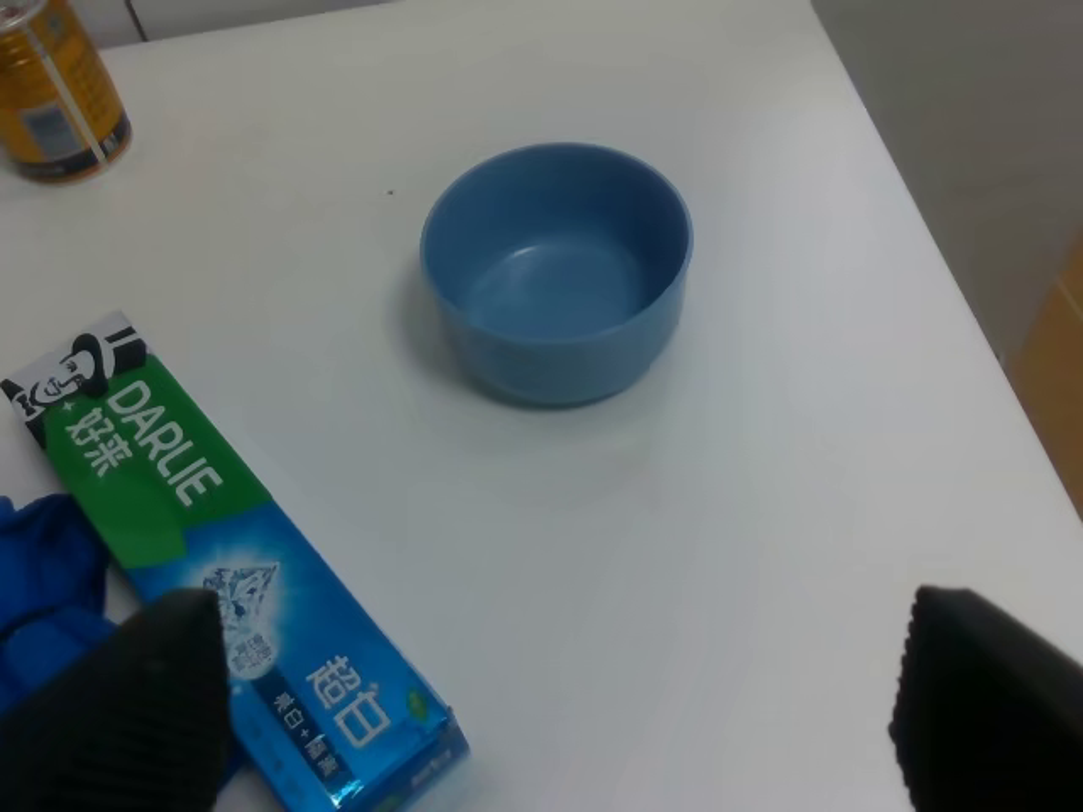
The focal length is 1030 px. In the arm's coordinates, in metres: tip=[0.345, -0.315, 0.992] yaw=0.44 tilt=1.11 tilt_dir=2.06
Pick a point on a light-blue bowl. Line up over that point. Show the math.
Light-blue bowl: pixel (557, 273)
Spot straight below the gripper: below the image
Gap right in the image ≈ -0.007 m
Gap up in the image ≈ 0.319 m
Image right, in the arm's axes = (cos(yaw), sin(yaw)) = (cos(0.44), sin(0.44)) = (0.905, 0.426)
Image up, in the arm's axes = (-sin(yaw), cos(yaw)) = (-0.426, 0.905)
Move = gap right × image right + gap up × image up = -0.007 × (0.905, 0.426) + 0.319 × (-0.426, 0.905) = (-0.142, 0.286) m
New position = tip + move = (0.345, -0.315) + (-0.142, 0.286) = (0.203, -0.029) m
Length of the move = √((-0.142)² + 0.286²) = 0.319 m
Lined up before moving (within 0.02 m)? 0.319 ≥ 0.02, so no
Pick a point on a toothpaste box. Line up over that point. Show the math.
Toothpaste box: pixel (222, 560)
Spot straight below the gripper: below the image
Gap right in the image ≈ -0.134 m
Gap up in the image ≈ 0.154 m
Image right, in the arm's axes = (cos(yaw), sin(yaw)) = (cos(0.44), sin(0.44)) = (0.905, 0.426)
Image up, in the arm's axes = (-sin(yaw), cos(yaw)) = (-0.426, 0.905)
Move = gap right × image right + gap up × image up = -0.134 × (0.905, 0.426) + 0.154 × (-0.426, 0.905) = (-0.187, 0.082) m
New position = tip + move = (0.345, -0.315) + (-0.187, 0.082) = (0.158, -0.233) m
Length of the move = √((-0.187)² + 0.082²) = 0.204 m
Lined up before moving (within 0.02 m)? 0.204 ≥ 0.02, so no
